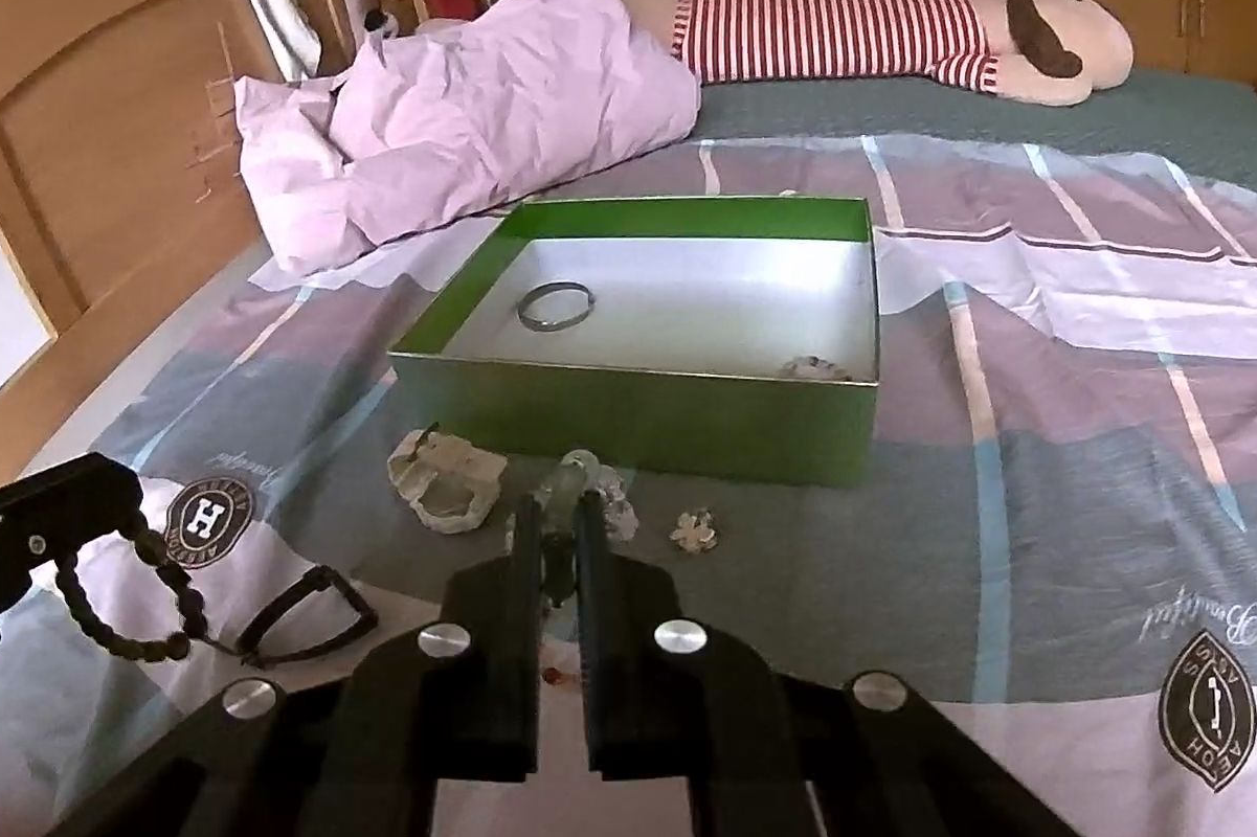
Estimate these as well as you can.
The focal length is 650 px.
The box near (708, 294) is roughly 0.298 m across.
Looking at the box near (708, 294) and the bedspread near (1022, 511), what sits nearer the lens is the bedspread.
